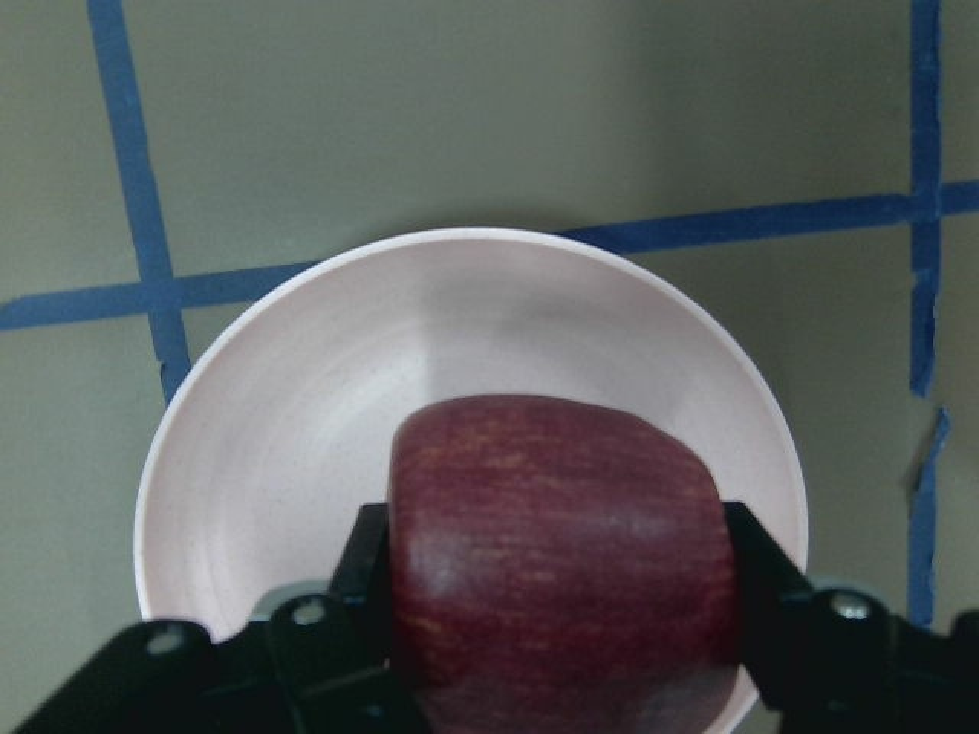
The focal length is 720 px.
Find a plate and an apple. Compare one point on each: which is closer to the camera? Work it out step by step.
Plate: pixel (269, 450), depth ~ 22.1 cm
Apple: pixel (566, 595), depth ~ 11.5 cm
Depths: 11.5 < 22.1
Closer to the camera: apple
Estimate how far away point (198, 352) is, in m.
0.223
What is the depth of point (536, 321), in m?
0.217
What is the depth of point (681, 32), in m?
0.213
